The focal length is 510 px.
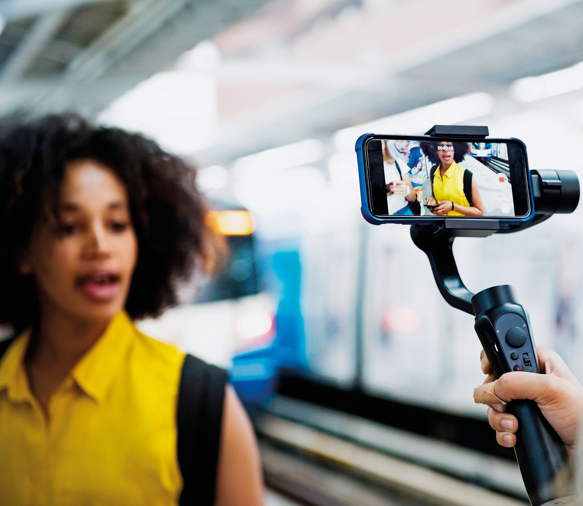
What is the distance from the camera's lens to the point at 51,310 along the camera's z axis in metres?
1.18

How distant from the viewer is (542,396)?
0.61 meters

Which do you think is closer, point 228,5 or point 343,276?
point 228,5

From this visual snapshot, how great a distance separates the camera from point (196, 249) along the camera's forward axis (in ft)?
4.76

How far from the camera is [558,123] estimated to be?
4.43 metres

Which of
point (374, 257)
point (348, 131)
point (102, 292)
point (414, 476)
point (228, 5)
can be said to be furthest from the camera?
point (348, 131)

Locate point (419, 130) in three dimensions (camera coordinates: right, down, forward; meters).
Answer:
(1.35, -1.29, 5.36)

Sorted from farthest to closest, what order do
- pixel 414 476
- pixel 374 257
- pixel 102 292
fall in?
pixel 374 257
pixel 414 476
pixel 102 292

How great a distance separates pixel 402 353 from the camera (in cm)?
459

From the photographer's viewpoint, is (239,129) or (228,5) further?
(239,129)

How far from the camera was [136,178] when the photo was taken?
1.22 meters

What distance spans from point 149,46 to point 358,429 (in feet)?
11.7

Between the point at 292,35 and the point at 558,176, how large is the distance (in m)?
7.11

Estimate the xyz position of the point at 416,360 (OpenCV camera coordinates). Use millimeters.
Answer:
(1101, 951, 4496)

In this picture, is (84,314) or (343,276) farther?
(343,276)

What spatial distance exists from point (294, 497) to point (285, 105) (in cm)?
421

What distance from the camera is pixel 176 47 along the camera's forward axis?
367 centimetres

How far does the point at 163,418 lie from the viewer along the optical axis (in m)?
1.08

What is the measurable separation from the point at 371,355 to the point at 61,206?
4.11 metres

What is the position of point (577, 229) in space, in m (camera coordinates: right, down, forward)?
(1.96, -0.16, 3.49)

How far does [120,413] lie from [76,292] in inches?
10.9

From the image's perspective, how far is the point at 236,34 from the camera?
6.73 meters

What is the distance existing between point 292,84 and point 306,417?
133 inches
